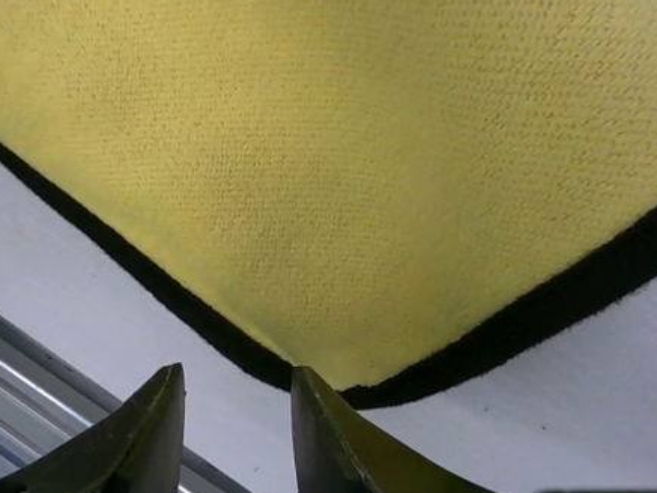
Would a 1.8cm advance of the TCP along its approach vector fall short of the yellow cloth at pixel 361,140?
Yes.
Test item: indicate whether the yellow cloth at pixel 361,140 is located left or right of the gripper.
The yellow cloth at pixel 361,140? right.
